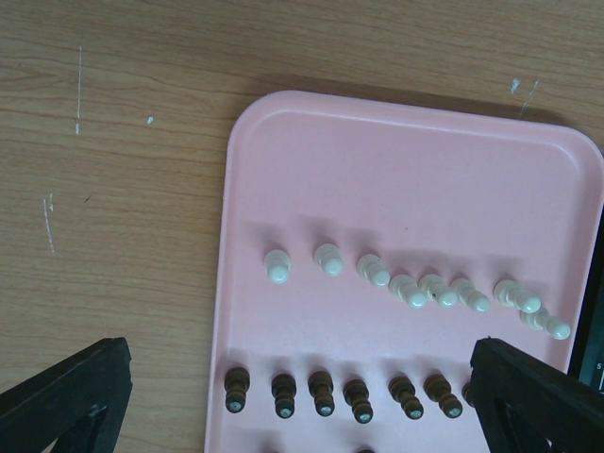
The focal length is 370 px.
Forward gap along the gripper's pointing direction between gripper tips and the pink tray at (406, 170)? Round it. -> About 0.14 meters.
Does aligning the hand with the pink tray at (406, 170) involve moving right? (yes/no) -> Yes.
